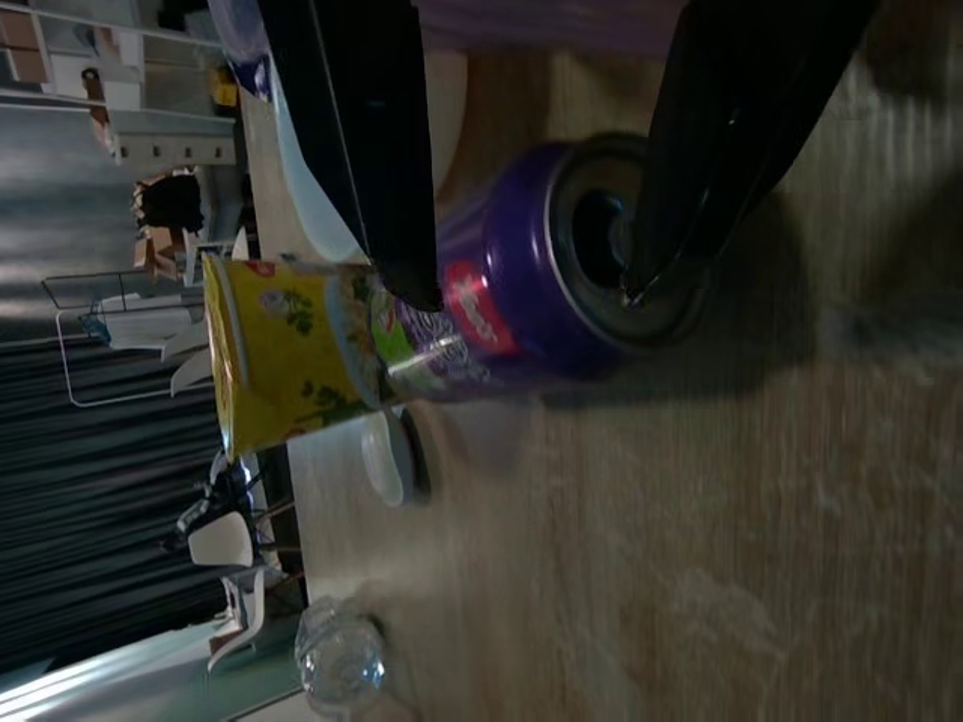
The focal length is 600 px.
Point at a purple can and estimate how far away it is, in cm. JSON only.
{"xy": [533, 256], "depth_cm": 12.5}
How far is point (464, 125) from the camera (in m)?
0.233
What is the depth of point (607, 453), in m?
0.191
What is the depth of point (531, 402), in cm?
22.6
